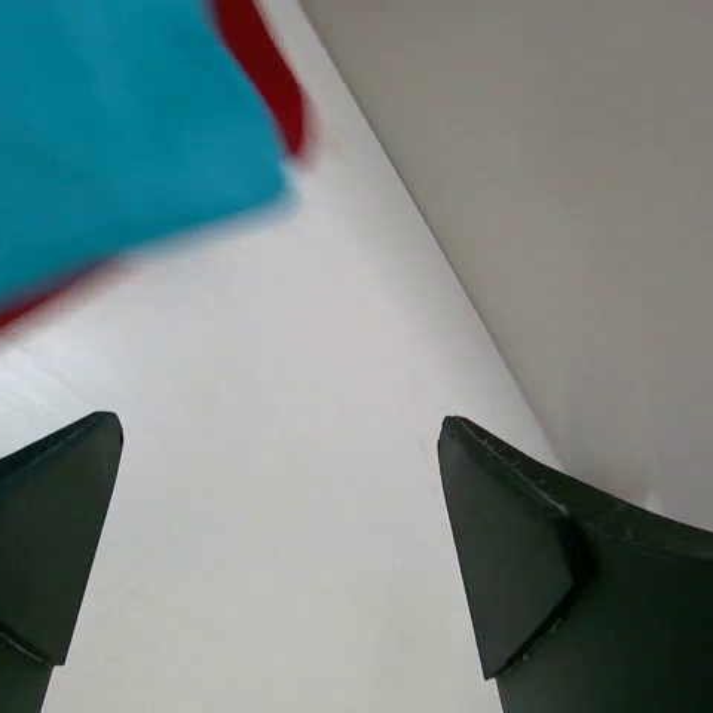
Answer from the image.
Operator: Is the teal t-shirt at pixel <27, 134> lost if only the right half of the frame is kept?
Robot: yes
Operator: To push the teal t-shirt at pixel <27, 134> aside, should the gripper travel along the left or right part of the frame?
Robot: left
